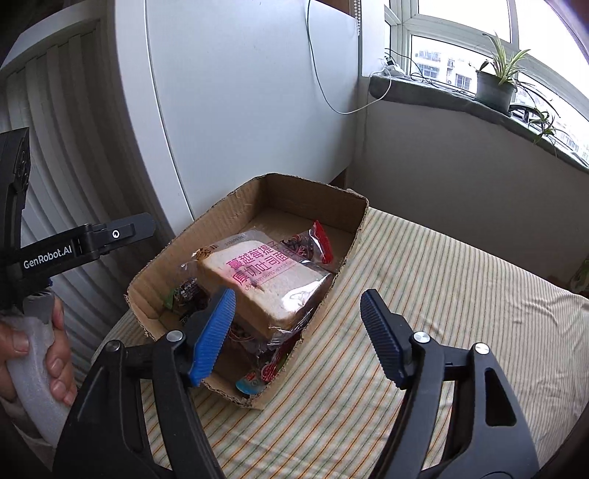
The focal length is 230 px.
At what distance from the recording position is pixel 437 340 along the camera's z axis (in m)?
0.186

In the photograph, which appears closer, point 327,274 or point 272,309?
point 272,309

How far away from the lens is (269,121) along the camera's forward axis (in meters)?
0.358

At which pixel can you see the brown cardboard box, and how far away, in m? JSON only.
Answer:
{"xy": [309, 192], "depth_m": 0.306}

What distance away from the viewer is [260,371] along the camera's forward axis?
0.152 m

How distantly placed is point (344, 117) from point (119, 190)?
0.589 metres

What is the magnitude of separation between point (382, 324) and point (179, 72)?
299 mm

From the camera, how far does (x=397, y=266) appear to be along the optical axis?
0.864 feet

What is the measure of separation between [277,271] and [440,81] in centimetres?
141.8

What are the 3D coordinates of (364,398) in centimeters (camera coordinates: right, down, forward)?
(6.1, 14.5, 15.4)

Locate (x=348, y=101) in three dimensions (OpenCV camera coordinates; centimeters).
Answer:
(15.1, -38.1, 56.6)

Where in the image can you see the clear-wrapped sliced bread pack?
(263, 280)

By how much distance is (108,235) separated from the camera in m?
0.100

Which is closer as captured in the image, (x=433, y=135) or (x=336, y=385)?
(x=336, y=385)

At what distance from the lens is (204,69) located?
8.40 inches

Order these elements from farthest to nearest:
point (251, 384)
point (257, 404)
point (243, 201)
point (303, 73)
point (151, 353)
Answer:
point (303, 73), point (243, 201), point (251, 384), point (257, 404), point (151, 353)

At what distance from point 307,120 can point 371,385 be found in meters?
0.476

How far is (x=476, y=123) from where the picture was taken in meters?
0.428

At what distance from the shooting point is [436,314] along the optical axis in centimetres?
20.9
